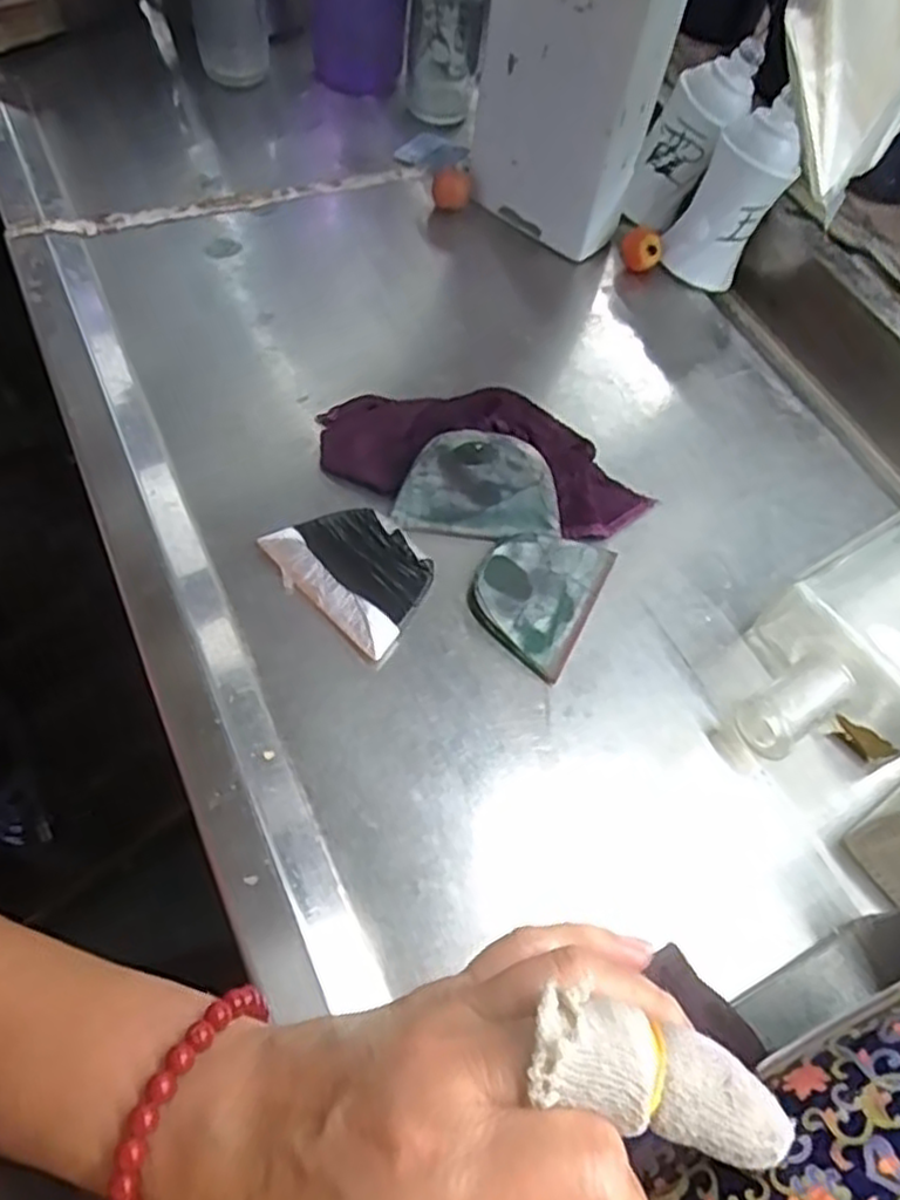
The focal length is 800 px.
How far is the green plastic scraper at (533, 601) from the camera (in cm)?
40.0
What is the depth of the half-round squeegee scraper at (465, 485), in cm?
41.7
